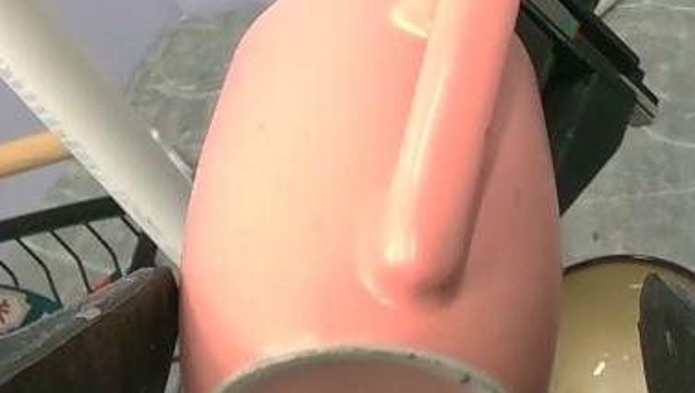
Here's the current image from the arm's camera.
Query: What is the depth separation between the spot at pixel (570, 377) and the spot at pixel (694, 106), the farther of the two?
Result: Approximately 4.7 in
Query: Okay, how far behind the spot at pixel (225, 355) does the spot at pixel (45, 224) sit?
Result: Approximately 14.6 in
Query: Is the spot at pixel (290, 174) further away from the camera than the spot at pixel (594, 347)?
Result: No
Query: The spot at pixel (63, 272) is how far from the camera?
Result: Approximately 28.5 in
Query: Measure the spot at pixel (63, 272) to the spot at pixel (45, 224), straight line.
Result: Approximately 9.4 in
